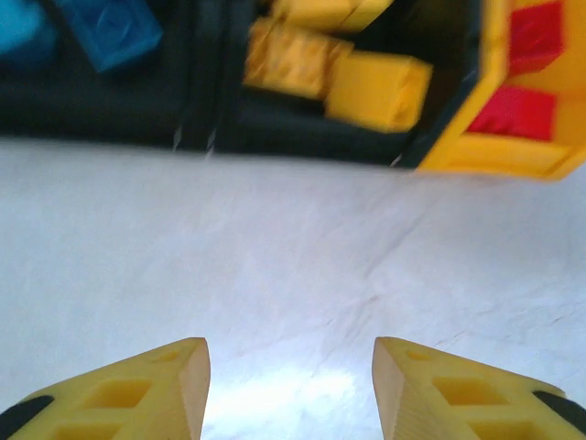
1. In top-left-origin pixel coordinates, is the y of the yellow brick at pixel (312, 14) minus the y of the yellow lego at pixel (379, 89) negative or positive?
negative
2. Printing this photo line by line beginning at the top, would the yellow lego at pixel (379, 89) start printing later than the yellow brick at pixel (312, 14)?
yes
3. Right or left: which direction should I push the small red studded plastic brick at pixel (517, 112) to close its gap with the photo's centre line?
left
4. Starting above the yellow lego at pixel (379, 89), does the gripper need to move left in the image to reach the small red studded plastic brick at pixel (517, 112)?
no
